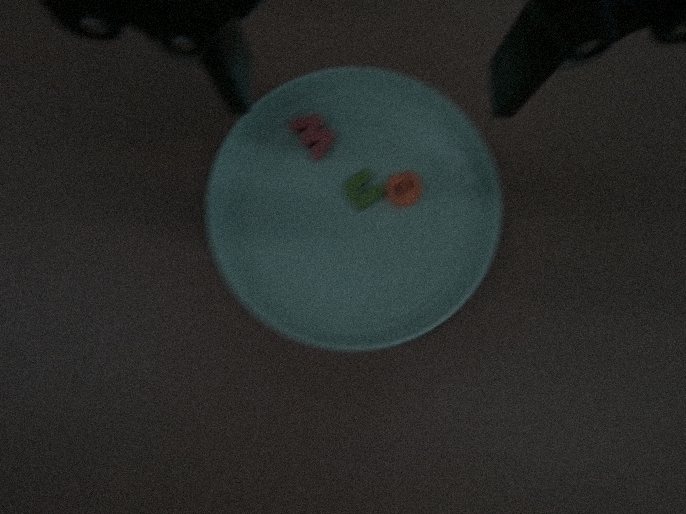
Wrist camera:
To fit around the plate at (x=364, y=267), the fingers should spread 199 mm.
